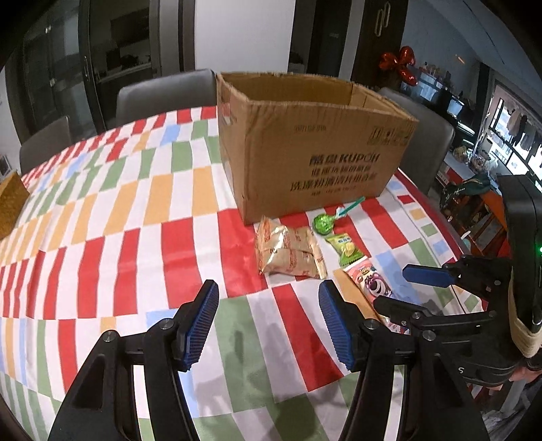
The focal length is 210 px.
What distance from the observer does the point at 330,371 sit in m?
0.156

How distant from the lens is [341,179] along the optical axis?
241 millimetres

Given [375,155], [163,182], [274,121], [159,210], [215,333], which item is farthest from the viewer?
[163,182]

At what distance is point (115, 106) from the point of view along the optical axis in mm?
2122

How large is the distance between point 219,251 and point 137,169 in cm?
24.7

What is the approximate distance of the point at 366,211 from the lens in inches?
11.39

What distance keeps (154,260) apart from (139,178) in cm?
17.8

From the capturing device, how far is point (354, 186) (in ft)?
0.862

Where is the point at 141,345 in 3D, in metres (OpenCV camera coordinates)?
(-0.053, 0.048, 0.066)

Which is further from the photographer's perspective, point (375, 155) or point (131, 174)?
point (131, 174)

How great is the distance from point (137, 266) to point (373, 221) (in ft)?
1.049

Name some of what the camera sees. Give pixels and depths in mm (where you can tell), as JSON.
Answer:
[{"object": "desk", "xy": [102, 210], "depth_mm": 254}, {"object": "small green candy sachet", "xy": [346, 249], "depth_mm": 227}, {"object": "crinkled gold foil snack packet", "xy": [288, 253], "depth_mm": 196}, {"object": "teal stick", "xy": [352, 206]}]

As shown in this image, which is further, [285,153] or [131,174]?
[131,174]

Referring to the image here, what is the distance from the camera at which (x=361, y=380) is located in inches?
2.01

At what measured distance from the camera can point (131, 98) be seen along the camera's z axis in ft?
1.614

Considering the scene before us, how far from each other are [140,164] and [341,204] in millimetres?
362

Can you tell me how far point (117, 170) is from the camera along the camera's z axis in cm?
31.9

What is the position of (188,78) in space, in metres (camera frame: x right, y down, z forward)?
(-0.275, -0.520, 0.536)
